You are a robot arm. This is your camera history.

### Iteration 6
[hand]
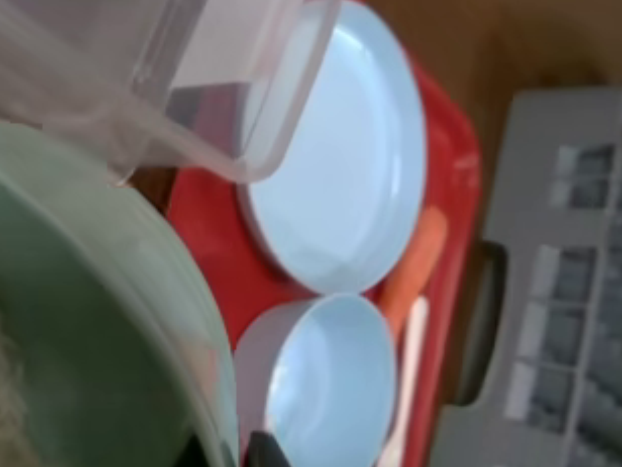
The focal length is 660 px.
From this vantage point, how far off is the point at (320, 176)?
422 millimeters
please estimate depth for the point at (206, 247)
352 millimeters
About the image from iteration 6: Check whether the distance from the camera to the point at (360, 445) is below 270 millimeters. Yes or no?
No

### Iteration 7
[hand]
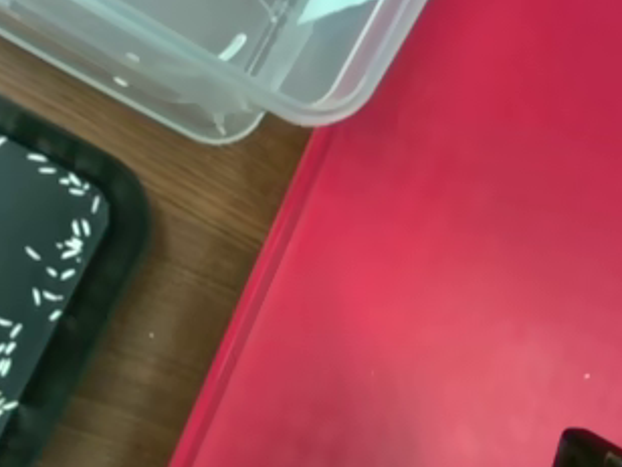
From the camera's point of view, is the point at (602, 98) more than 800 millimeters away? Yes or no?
No
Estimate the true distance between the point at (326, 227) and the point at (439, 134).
72 millimeters

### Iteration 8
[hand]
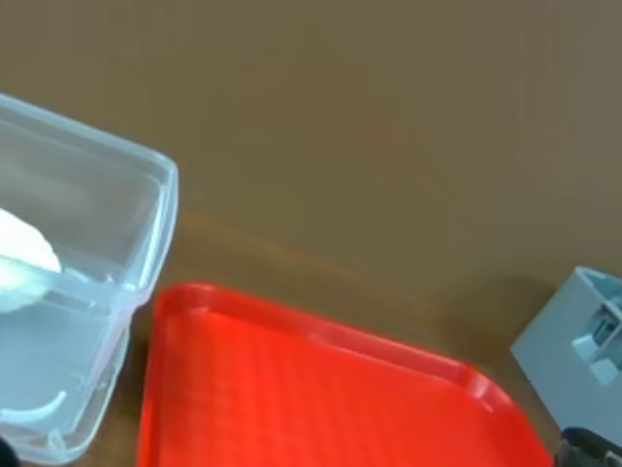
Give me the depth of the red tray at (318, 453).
399 millimeters
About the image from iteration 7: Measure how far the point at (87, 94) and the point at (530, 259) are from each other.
230 millimeters
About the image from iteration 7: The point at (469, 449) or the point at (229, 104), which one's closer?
The point at (229, 104)
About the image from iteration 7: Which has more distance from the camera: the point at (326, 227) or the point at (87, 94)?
The point at (326, 227)
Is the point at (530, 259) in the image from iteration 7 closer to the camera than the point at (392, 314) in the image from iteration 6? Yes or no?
Yes
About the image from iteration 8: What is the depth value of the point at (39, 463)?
301 millimeters
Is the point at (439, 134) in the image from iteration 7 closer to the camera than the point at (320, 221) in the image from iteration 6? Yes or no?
Yes
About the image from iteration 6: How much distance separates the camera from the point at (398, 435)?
493 millimeters
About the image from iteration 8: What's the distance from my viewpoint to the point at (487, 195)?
648 millimeters
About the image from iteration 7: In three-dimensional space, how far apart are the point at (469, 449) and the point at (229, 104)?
210 millimeters
